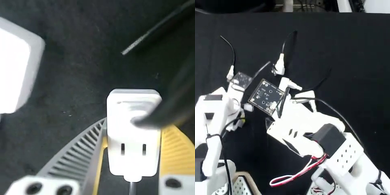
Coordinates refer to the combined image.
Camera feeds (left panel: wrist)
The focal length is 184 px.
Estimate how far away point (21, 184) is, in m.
0.069
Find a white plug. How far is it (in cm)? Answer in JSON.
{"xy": [133, 160], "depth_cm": 11.5}
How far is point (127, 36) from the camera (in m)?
0.113
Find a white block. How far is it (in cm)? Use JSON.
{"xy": [15, 68], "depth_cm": 10.2}
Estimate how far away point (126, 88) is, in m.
0.125
